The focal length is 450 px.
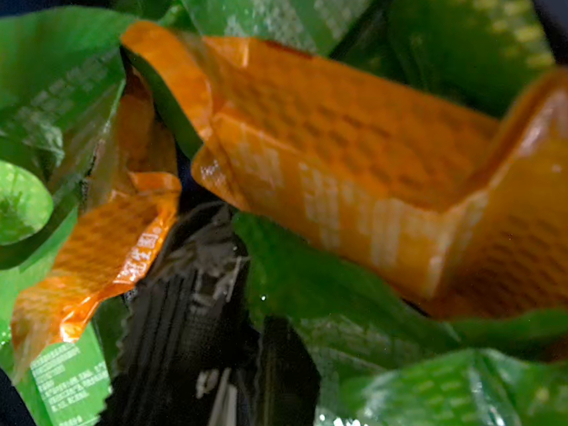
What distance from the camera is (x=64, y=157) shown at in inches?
3.74

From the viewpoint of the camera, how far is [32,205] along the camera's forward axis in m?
0.10

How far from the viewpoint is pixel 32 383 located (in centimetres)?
13.8

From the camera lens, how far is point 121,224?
0.11 metres

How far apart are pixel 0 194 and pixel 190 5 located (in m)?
0.07

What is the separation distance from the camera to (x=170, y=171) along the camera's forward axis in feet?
0.36

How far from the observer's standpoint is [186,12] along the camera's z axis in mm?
107

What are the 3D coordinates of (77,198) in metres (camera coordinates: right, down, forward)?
(-0.051, -0.003, 0.105)

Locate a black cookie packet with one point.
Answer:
(182,333)

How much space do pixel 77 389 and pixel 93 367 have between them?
1.0cm

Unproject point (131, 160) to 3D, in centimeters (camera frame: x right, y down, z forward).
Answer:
(-3.7, -1.2, 10.4)

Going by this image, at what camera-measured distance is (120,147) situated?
3.99 inches

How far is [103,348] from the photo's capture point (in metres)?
0.13
